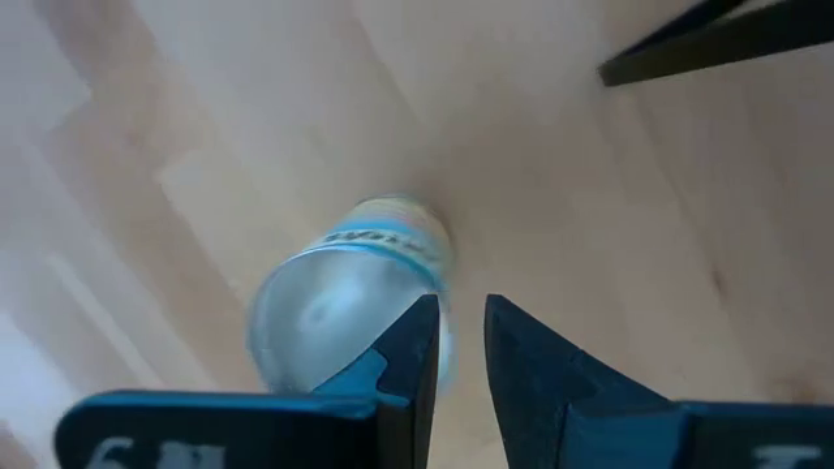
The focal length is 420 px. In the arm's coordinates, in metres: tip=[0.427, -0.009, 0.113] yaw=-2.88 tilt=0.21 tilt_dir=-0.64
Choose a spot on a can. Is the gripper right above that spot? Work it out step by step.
Can: pixel (347, 306)
Going straight down, the gripper lands at: (469, 234)
Offset right in the image ~ -0.036 m
Offset up in the image ~ -0.007 m
Image right, in the arm's axes = (cos(yaw), sin(yaw)) = (cos(-2.88), sin(-2.88)) = (-0.966, -0.259)
Image up, in the arm's axes = (-sin(yaw), cos(yaw)) = (0.259, -0.966)
Move = offset right * image right + offset up * image up = -0.036 * (-0.966, -0.259) + (-0.007) * (0.259, -0.966) = (0.033, 0.016) m
New position = tip + move = (0.427, -0.009) + (0.033, 0.016) = (0.460, 0.007) m
Distance to move = sqrt(0.033**2 + 0.016**2) = 0.037 m
Lined up (within 0.02 m)? 0.037 >= 0.02, so no
